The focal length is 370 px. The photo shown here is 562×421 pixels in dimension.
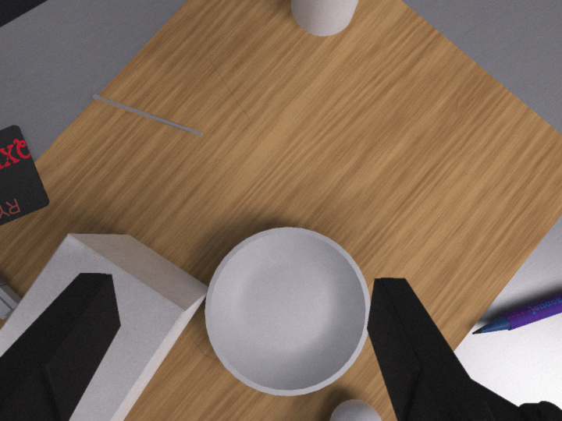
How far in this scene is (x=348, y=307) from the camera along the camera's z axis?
0.22 metres

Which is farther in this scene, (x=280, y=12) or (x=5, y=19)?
(x=5, y=19)

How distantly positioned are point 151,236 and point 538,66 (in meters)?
0.27

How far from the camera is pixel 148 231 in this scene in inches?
8.90

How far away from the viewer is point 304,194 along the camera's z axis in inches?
9.09

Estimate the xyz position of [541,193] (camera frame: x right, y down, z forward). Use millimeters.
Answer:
(164, -11, 236)

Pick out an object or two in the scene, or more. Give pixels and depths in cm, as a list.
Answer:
- pen [524, 315]: 22.1 cm
- bowl [287, 311]: 22.1 cm
- box [141, 312]: 15.4 cm

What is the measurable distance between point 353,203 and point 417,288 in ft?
0.21

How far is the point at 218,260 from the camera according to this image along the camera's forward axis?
0.23 metres

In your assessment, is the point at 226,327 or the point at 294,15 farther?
the point at 294,15

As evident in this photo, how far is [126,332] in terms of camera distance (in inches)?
6.03

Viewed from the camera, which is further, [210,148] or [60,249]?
[210,148]

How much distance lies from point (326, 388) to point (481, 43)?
23.9cm

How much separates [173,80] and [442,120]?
171 mm

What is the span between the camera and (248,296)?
0.726ft

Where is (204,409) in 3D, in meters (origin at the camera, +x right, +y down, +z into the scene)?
(-0.045, 0.117, 0.220)

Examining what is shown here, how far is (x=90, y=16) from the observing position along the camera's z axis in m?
0.23

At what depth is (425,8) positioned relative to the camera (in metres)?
0.24
